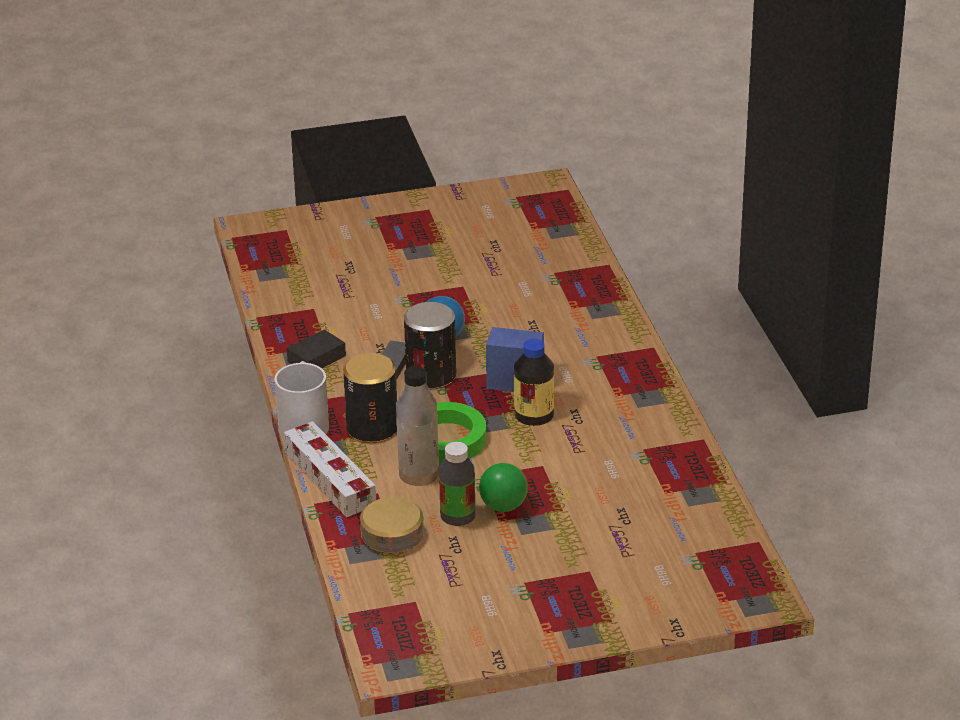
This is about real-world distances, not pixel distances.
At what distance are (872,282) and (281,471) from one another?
1.17m

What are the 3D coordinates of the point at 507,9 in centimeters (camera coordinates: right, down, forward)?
(7.0, -88.7, 613.8)

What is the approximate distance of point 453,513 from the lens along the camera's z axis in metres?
3.29

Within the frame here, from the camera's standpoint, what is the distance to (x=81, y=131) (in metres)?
5.66

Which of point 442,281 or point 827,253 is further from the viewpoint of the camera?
point 827,253

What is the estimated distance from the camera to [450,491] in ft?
10.71

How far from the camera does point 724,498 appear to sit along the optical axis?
3337mm

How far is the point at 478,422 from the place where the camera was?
3.45 metres

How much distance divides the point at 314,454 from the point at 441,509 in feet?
0.67

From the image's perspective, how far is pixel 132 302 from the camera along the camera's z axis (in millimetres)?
5071

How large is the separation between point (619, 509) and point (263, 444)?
147.4 centimetres

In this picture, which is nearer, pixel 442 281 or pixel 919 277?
pixel 442 281

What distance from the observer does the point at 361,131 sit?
15.785ft

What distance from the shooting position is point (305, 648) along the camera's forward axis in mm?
4184

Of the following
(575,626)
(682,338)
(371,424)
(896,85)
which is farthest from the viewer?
(682,338)

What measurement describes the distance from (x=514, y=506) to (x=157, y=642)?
112.9 cm

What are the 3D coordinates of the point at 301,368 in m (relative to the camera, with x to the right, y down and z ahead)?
(-0.255, 0.012, 3.465)
